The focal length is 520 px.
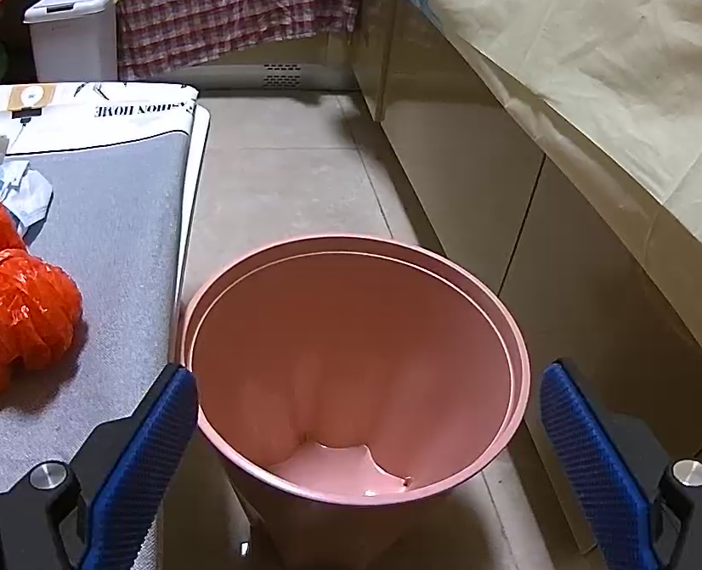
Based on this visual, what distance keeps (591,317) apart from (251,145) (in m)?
0.919

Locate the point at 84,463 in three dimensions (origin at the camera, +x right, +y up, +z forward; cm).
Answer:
(-4.6, -3.2, 7.8)

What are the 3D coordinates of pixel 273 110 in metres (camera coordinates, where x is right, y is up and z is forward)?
(-0.205, 0.452, 1.294)

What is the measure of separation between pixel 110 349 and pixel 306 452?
359 millimetres

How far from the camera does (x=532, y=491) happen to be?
558 mm

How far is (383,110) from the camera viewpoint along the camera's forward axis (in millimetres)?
1018

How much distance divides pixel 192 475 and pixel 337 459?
0.554ft

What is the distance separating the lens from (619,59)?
0.266 metres

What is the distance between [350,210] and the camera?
98.3 cm

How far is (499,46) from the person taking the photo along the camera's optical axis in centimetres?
39.9

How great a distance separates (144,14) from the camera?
1103 millimetres

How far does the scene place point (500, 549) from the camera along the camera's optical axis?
506 millimetres

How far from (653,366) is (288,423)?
37.4cm

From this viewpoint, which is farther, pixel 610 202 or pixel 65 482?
pixel 610 202

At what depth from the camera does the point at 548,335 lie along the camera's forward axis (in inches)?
18.63

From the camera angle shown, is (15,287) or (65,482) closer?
(65,482)

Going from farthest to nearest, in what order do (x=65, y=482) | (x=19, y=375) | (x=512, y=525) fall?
(x=512, y=525), (x=19, y=375), (x=65, y=482)

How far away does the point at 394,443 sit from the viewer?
0.554 meters

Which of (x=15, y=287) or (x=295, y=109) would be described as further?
(x=295, y=109)

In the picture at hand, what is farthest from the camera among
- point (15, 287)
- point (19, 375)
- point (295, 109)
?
point (295, 109)

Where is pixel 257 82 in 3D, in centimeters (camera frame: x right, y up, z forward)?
(-26.4, 55.4, 135.2)

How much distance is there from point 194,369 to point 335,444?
287 mm
